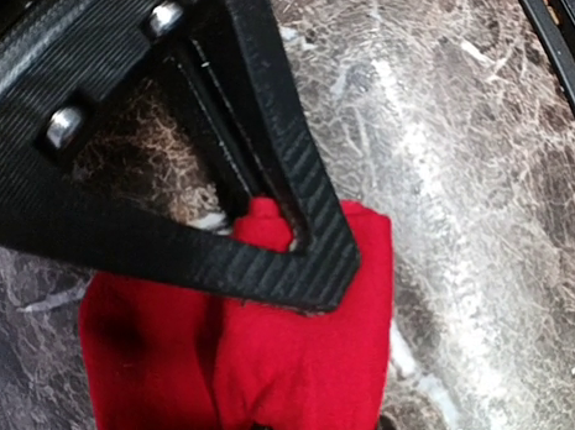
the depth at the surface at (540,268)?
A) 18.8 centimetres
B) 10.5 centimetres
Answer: B)
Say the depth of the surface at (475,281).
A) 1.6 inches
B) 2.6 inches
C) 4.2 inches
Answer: C)
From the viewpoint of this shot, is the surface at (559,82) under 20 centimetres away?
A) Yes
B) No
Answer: A)
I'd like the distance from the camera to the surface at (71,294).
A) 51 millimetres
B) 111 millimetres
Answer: B)
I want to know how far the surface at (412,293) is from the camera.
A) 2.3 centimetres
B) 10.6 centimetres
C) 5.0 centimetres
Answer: B)
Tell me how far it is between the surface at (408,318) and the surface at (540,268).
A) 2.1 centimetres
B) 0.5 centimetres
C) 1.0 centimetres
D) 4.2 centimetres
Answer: D)
